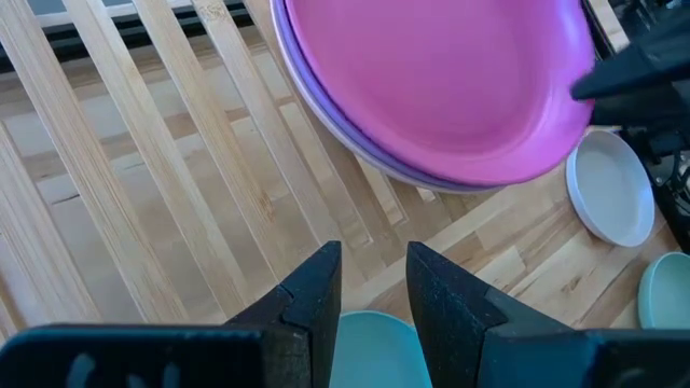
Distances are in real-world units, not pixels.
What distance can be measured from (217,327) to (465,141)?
0.188 meters

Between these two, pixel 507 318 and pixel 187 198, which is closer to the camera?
pixel 507 318

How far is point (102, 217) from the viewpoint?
14.3cm

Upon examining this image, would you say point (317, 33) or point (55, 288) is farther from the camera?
point (317, 33)

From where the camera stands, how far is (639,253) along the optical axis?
0.559m

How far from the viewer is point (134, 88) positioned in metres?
0.163

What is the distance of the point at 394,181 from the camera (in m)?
0.203

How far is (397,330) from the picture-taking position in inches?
13.96

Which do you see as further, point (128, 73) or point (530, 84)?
point (530, 84)

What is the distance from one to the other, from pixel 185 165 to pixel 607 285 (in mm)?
596

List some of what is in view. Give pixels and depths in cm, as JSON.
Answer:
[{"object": "grey-teal plate", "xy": [377, 350], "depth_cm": 35.0}, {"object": "purple plate", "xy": [360, 140], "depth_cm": 16.2}, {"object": "slats", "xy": [106, 194], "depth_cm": 14.6}]

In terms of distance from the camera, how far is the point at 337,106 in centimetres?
15.6

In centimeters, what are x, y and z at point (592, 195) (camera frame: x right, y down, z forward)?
(38.3, -0.2, 53.9)

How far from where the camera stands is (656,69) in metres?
0.175

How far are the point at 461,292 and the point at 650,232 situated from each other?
0.710 meters

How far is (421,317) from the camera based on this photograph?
0.091 metres

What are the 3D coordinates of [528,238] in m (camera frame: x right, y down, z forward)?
(0.245, 0.056, 0.469)

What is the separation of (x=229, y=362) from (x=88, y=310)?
135 millimetres
